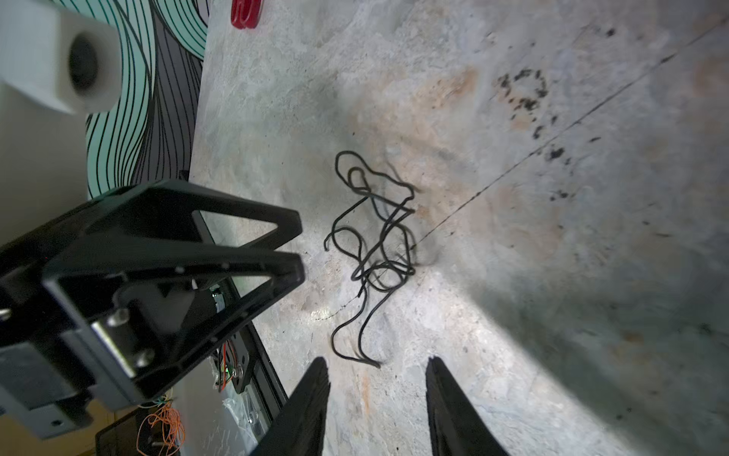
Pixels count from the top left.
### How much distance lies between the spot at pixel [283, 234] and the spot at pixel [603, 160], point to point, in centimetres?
Roughly 16.0 centimetres in a straight line.

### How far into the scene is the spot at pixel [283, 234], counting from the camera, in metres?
0.163 metres.

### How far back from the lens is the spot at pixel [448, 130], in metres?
The camera is 0.131 metres from the spot at pixel [448, 130].

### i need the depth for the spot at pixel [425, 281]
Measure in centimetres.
Roughly 14.2 centimetres.

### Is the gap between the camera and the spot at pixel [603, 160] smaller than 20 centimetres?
Yes

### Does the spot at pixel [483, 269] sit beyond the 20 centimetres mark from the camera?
No

